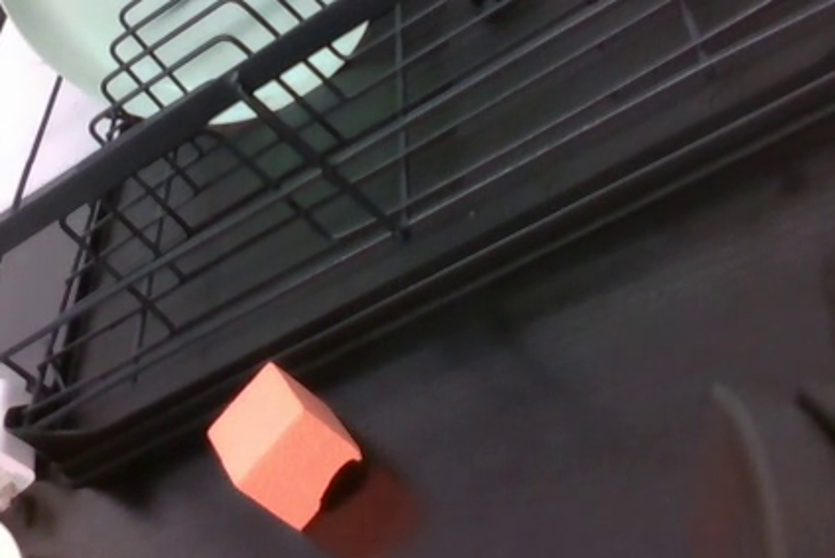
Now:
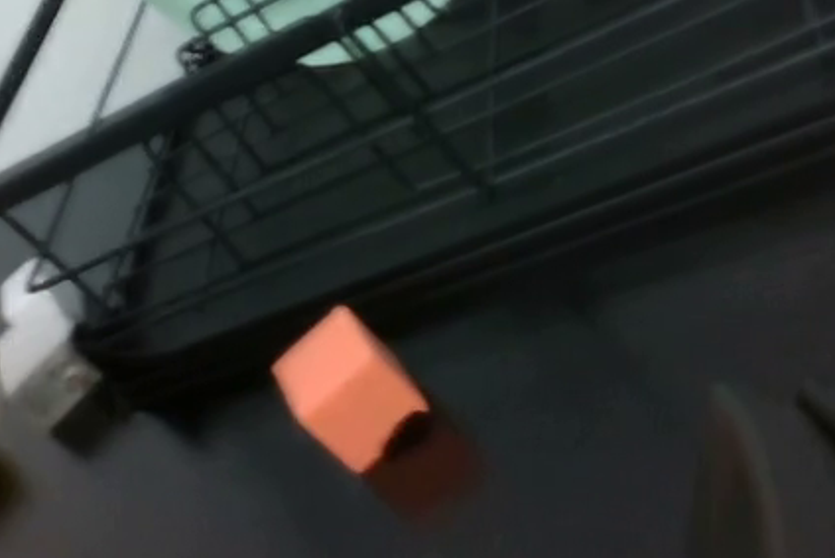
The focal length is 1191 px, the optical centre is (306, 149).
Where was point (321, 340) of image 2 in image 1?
[252, 400]
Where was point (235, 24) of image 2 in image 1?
[148, 90]
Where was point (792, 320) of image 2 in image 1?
[700, 333]
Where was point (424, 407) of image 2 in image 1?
[358, 455]
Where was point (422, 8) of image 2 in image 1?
[329, 57]
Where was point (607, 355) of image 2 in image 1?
[529, 386]
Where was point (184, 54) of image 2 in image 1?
[100, 124]
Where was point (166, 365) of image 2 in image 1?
[105, 440]
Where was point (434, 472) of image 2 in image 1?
[372, 521]
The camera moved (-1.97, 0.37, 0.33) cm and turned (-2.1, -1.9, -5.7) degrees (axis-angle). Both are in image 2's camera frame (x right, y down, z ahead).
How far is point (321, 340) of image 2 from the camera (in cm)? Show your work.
Match in image 1: (252, 400)
Lens distortion: small
Without the rotation = (252, 400) rotated by (2.1, 1.9, 5.7) degrees = (269, 350)
Parallax in x = 269 - 321 = -52 px
Pixels from centre = 269 - 306 = -37 px
Depth = (focal length * move right - pixels from centre * move ahead) / parallax = (1191 * (-1.97) - (-37) * 0.33) / (-52) = (-2346.27 - (-12.21)) / (-52) = -2334.06 / (-52) = 44.9 cm
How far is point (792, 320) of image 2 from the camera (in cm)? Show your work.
Match in image 1: (700, 333)
Lens distortion: small
Without the rotation = (700, 333) rotated by (2.1, 1.9, 5.7) degrees = (724, 331)
Parallax in x = 724 - 792 = -68 px
Pixels from centre = 724 - 306 = 418 px
Depth = (focal length * move right - pixels from centre * move ahead) / parallax = (1191 * (-1.97) - 418 * 0.33) / (-68) = (-2346.27 - 137.94) / (-68) = -2484.21 / (-68) = 36.5 cm
